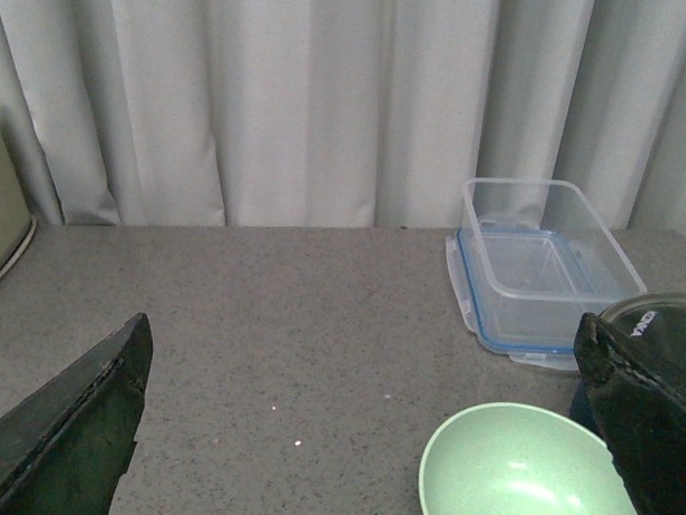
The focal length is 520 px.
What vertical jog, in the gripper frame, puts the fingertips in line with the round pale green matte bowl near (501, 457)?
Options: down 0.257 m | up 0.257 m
down 0.257 m

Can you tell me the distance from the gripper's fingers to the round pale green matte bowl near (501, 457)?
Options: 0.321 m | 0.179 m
0.321 m

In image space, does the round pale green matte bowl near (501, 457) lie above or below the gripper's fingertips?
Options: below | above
below

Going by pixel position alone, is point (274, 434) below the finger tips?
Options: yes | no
yes

